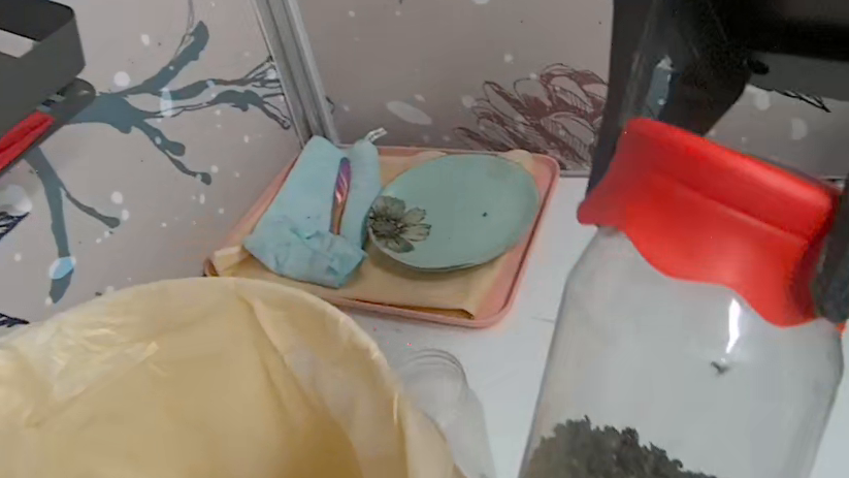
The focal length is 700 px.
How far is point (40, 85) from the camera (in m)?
0.44
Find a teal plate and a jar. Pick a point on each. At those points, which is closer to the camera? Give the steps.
Teal plate: pixel (457, 210), depth ≈ 81.4 cm
Jar: pixel (691, 373), depth ≈ 16.4 cm
Depths: 16.4 < 81.4
Closer to the camera: jar
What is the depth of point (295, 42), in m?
0.94
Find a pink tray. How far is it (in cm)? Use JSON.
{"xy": [498, 305], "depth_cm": 69.4}
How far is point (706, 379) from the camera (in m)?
0.16
